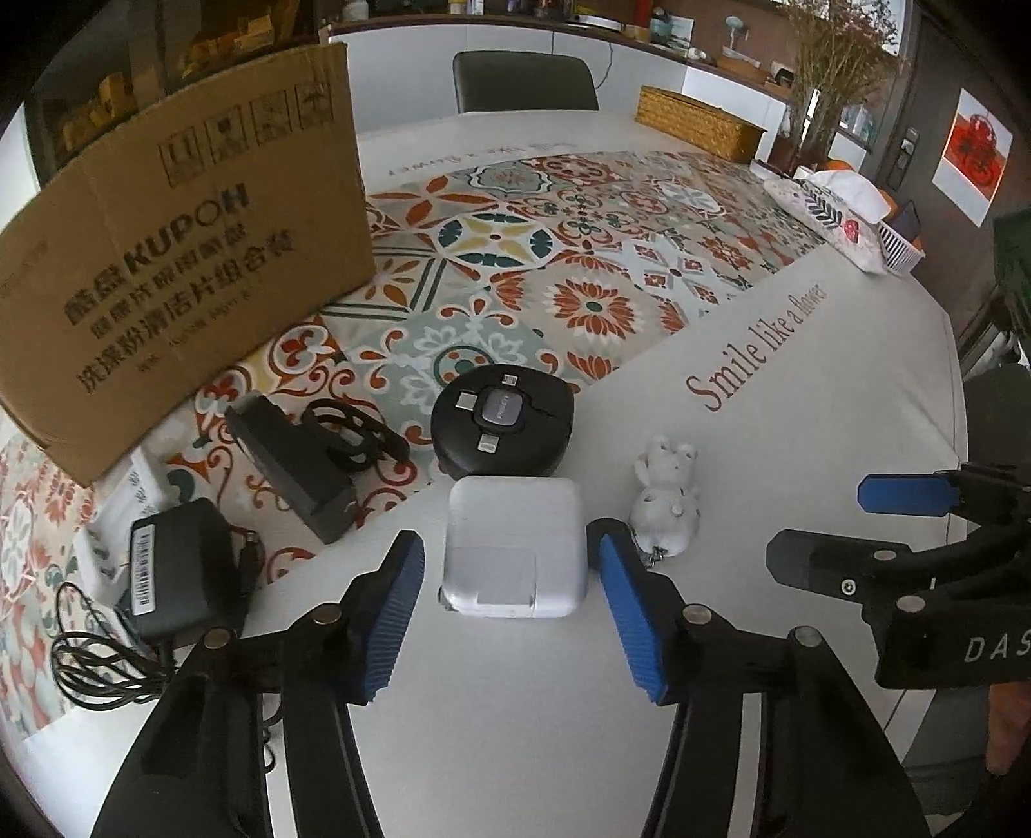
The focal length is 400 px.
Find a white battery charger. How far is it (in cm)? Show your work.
Position in the image: (517, 539)
Edges: (445, 545), (586, 549)
Size in pixels = √((586 - 445)² + (549 - 545)²) = 141 px
Actual size ≈ 4.3 cm
Depth = focal length × actual size / size in pixels = 400 × 4.3 / 141 = 12.2 cm
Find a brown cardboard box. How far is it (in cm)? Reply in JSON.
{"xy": [209, 222], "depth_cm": 11.9}
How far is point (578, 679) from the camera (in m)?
0.12
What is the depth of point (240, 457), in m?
0.16
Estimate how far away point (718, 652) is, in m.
0.06
